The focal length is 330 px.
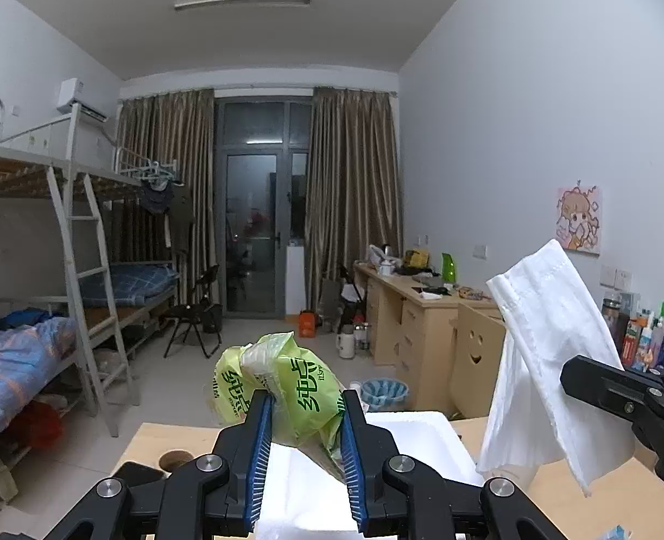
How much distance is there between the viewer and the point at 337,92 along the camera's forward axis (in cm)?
340.5

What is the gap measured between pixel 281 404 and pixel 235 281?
3709mm

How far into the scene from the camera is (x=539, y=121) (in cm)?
138.0

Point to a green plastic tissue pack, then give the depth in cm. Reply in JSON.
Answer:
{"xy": [285, 391], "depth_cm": 9.8}

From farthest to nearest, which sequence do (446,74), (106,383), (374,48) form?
(374,48), (446,74), (106,383)

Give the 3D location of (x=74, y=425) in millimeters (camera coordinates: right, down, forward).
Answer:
(-1436, 829, 1303)

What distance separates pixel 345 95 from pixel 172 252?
2536 mm

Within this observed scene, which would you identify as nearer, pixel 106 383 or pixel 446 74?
pixel 106 383

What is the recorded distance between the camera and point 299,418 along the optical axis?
0.096 meters

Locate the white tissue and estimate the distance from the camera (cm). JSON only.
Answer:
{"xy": [545, 369], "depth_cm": 11.8}

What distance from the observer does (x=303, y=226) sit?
144.89 inches

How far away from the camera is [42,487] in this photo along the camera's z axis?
0.786 m

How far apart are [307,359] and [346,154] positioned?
11.912 ft

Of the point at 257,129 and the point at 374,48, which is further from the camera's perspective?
the point at 257,129

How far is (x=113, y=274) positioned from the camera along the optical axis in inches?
109.69

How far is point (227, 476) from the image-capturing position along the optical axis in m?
0.065

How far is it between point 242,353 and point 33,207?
3.000 m

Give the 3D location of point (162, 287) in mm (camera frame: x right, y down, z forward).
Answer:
(-1605, 131, 2894)

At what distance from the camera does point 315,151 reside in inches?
136.55

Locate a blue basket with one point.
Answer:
[380, 390]
